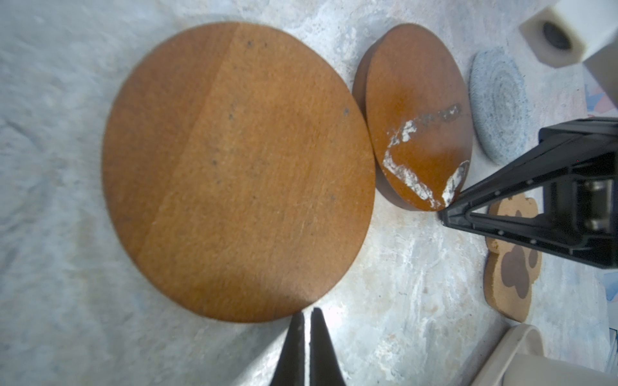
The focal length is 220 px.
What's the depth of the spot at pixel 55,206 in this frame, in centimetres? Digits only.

6.4

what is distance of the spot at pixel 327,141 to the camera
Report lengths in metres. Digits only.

0.100

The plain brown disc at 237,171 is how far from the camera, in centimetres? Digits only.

8.0

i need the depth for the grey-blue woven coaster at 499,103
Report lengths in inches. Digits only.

7.8

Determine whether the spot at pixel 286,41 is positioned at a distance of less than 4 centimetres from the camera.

Nope.

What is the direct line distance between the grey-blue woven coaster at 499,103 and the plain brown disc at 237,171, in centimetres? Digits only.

24.5

